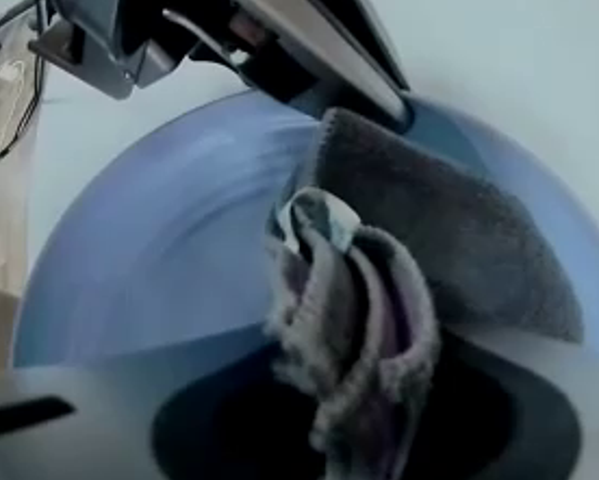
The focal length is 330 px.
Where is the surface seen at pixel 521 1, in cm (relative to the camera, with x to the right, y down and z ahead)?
(18.7, -19.8, 18.9)

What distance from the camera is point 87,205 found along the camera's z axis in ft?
0.50

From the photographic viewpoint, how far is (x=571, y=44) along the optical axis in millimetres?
165

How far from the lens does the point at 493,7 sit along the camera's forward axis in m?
0.19

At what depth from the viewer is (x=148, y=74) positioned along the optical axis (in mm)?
133

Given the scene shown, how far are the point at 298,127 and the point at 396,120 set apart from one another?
52 mm

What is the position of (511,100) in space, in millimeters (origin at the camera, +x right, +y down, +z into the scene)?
(131, -82, 164)

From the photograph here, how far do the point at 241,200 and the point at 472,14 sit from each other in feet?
0.74

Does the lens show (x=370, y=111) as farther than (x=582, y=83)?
No

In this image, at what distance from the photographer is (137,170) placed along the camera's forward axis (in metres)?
0.16

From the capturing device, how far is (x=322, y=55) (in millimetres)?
99

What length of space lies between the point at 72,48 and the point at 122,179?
0.07m

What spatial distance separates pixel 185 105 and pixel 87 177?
0.263 ft

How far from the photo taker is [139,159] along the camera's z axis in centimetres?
15.6

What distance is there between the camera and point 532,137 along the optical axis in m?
0.15

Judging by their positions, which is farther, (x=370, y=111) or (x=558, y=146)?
(x=558, y=146)

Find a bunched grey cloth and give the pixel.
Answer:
[361,324]

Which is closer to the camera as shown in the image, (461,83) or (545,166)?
(545,166)
